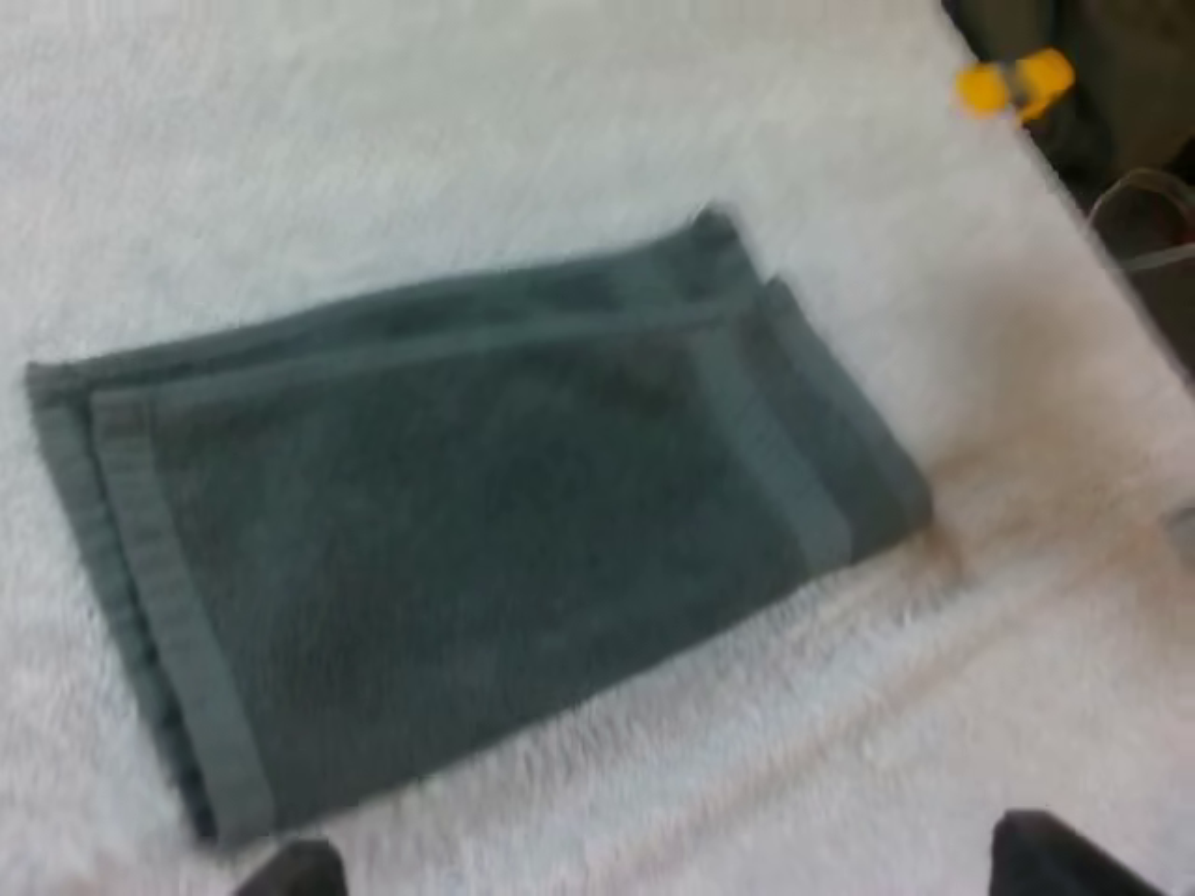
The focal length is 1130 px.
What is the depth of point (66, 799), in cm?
27.4
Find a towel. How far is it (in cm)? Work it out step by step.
Pixel: (488, 525)
Edge pixels: (413, 287), (574, 703)
Size in the image = √((574 − 413)² + (703 − 287)²) = 446 px
True size ≈ 14.8 cm
Distance = focal length × true size ÷ size in the image = 1130 × 14.8 ÷ 446 = 37.5 cm
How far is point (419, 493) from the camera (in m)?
0.350
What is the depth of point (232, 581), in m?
0.316
